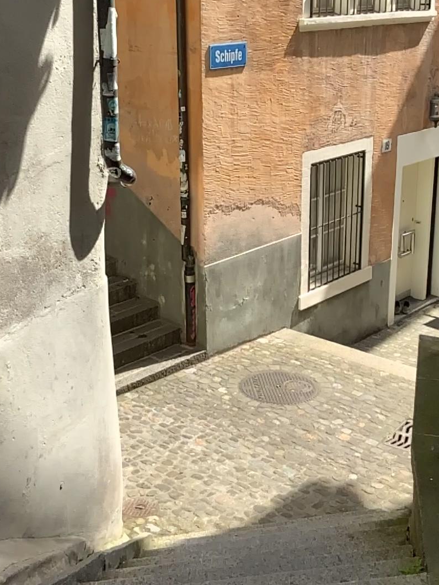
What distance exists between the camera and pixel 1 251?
3.50m

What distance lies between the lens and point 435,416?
4.26m

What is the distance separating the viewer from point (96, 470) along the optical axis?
439cm

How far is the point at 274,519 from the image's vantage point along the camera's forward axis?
455 centimetres

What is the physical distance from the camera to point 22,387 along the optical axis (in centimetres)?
376

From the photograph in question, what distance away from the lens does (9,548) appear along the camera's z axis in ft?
11.8

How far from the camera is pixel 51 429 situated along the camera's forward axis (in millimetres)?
4004

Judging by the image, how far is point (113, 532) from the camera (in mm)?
4495

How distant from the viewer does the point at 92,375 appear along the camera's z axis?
431cm

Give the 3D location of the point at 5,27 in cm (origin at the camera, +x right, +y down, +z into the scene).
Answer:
(-80, -100, 327)

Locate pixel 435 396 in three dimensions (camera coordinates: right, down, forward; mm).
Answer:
(1075, 513, 4406)
